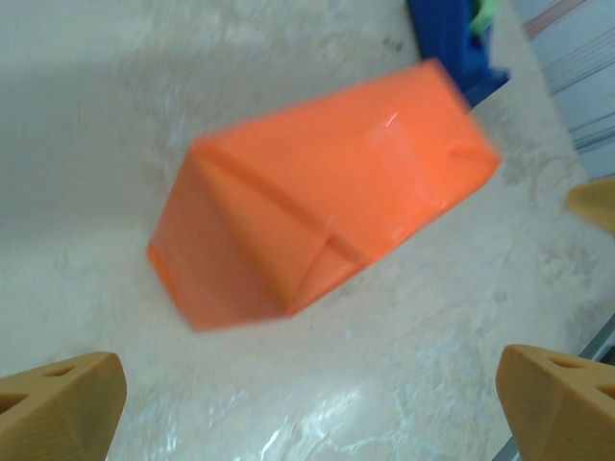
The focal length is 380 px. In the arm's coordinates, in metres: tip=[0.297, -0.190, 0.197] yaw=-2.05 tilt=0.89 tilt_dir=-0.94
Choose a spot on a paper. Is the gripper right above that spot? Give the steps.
Paper: at (318, 202)
Where the gripper would land: (173, 353)
Offset right in the image ≈ 0.016 m
Offset up in the image ≈ 0.054 m
Image right, in the arm's axes = (cos(yaw), sin(yaw)) = (cos(-2.05), sin(-2.05)) = (-0.461, -0.887)
Image up, in the arm's axes = (-sin(yaw), cos(yaw)) = (0.887, -0.461)
Move = offset right × image right + offset up × image up = 0.016 × (-0.461, -0.887) + 0.054 × (0.887, -0.461) = (0.041, -0.039) m
Goal = tip + move = (0.297, -0.190) + (0.041, -0.039) = (0.338, -0.229) m
Length of the move = √(0.041² + (-0.039)²) = 0.057 m
Lined up (within 0.02 m)? 0.057 ≥ 0.02, so no
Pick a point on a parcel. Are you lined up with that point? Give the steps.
Parcel: at (332, 168)
Where the gripper would land: (173, 353)
Offset right in the image ≈ 0.022 m
Offset up in the image ≈ 0.069 m
Image right, in the arm's axes = (cos(yaw), sin(yaw)) = (cos(-2.05), sin(-2.05)) = (-0.461, -0.887)
Image up, in the arm's axes = (-sin(yaw), cos(yaw)) = (0.887, -0.461)
Move = offset right × image right + offset up × image up = 0.022 × (-0.461, -0.887) + 0.069 × (0.887, -0.461) = (0.051, -0.051) m
Goal = tip + move = (0.297, -0.190) + (0.051, -0.051) = (0.348, -0.241) m
Length of the move = √(0.051² + (-0.051)²) = 0.072 m
Lined up (within 0.02 m)? 0.072 ≥ 0.02, so no
